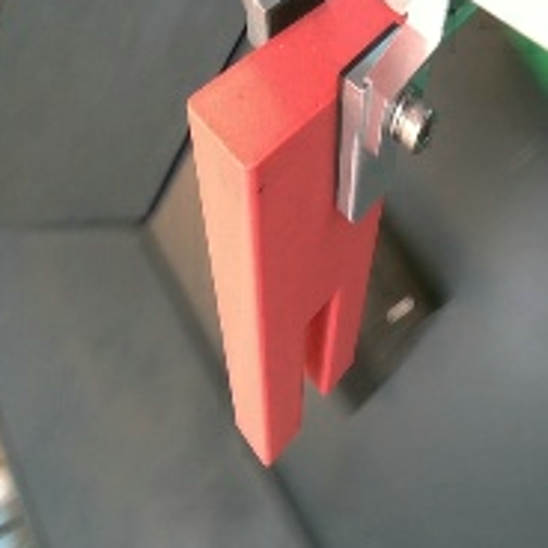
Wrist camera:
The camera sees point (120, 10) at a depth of 46.2 cm.
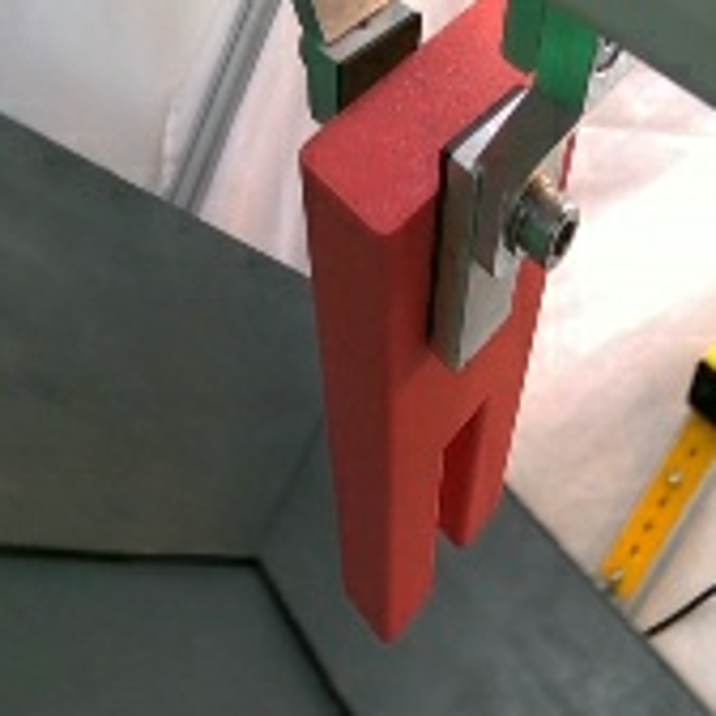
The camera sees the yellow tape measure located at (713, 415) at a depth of 52.6 cm.
